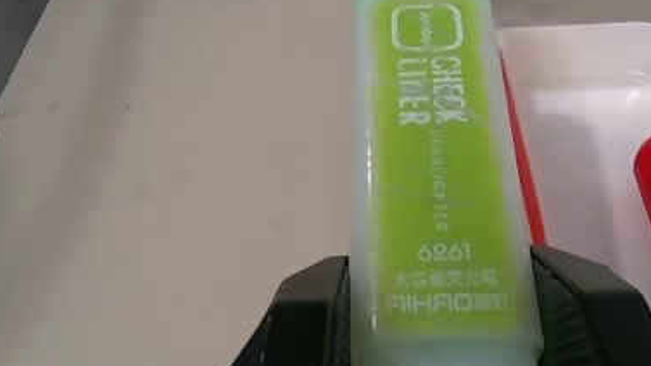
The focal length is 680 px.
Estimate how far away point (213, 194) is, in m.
0.183
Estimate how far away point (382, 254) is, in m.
0.092
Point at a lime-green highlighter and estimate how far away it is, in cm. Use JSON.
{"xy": [444, 320], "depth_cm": 8.7}
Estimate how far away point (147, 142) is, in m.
0.198
